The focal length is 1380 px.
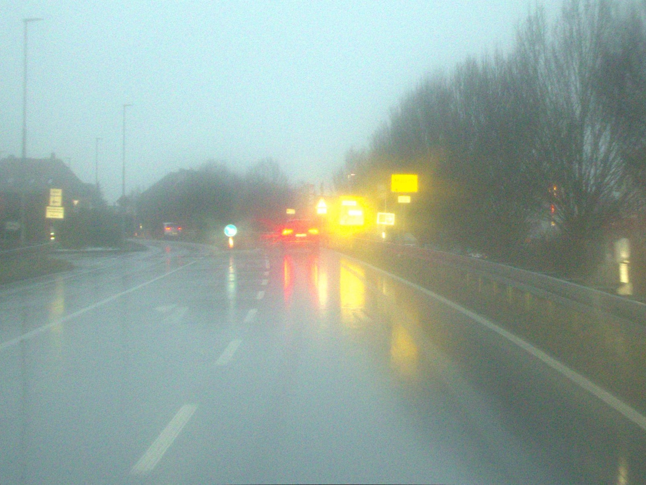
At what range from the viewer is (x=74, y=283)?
71.7m

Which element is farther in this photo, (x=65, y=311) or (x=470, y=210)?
(x=65, y=311)

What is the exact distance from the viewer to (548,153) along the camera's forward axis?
32901mm

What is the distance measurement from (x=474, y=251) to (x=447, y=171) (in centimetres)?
293

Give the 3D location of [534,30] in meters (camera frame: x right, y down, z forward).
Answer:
(5.13, -5.09, 33.56)

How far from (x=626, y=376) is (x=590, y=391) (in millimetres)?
1165

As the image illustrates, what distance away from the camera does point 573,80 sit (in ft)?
105

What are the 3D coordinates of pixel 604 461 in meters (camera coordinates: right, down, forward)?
(2.75, 2.12, 13.53)

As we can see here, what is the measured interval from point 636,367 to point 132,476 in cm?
703

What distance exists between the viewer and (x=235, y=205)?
69529mm

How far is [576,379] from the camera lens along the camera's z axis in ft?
43.9

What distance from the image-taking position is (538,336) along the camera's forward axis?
684 inches

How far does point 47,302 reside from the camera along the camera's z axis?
234 ft

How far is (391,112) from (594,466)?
35.3 m

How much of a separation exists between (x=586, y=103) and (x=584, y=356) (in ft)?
65.7

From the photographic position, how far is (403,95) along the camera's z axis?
48201 mm

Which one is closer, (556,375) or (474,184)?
(556,375)

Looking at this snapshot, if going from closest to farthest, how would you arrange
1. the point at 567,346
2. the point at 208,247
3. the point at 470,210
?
the point at 567,346
the point at 470,210
the point at 208,247

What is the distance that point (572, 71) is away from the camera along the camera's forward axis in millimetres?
32233

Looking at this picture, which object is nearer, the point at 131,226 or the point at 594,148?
the point at 594,148

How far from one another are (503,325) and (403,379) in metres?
29.6

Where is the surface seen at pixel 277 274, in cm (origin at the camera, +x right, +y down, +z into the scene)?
(-227, 161, 6975)

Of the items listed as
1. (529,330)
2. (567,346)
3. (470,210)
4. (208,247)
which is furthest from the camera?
(208,247)
